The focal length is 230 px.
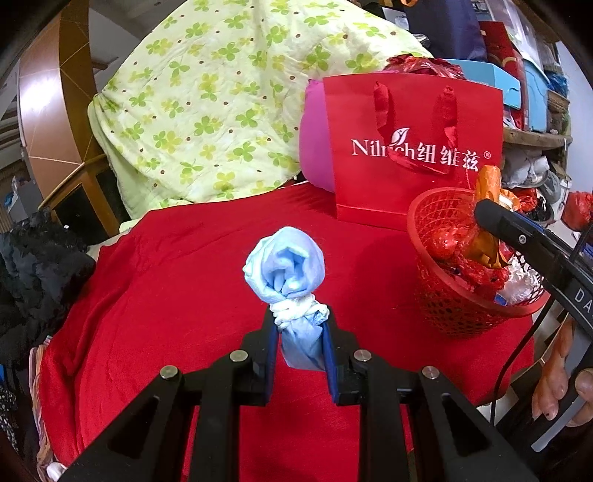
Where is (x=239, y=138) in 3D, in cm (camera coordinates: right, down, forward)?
(-25.7, -52.9, 91.8)

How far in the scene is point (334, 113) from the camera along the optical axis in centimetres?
39.1

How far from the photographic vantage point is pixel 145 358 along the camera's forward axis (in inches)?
13.42

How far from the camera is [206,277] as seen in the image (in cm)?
49.6

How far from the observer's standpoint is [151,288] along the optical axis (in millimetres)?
517

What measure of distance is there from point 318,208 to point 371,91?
34.8 cm

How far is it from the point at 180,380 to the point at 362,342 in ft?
0.925

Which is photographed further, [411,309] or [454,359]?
[411,309]

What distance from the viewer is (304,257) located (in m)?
0.096

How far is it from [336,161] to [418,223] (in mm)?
238

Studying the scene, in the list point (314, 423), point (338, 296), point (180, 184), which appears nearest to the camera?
point (314, 423)

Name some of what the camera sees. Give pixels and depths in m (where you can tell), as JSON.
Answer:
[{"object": "red plastic mesh basket", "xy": [445, 307]}, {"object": "red cloth-covered table", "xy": [185, 296], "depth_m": 0.460}]

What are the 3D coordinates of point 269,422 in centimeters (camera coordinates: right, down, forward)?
(-3.4, 21.3, 23.0)

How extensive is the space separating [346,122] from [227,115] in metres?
0.739

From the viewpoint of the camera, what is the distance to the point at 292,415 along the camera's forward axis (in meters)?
0.234

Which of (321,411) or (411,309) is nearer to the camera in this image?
(321,411)

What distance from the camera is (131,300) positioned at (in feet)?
1.617

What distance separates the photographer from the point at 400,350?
27.2 cm
